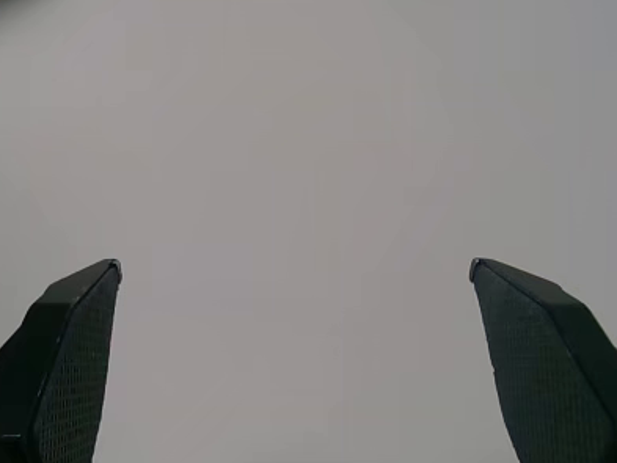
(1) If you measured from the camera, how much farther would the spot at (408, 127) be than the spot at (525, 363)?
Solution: 16.9 cm.
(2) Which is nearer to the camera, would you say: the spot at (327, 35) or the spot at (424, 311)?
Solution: The spot at (424, 311).
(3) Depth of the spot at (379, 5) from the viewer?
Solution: 31.3 cm.
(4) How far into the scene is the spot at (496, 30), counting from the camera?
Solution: 29.6 cm.
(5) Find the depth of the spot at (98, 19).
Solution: 33.4 cm.
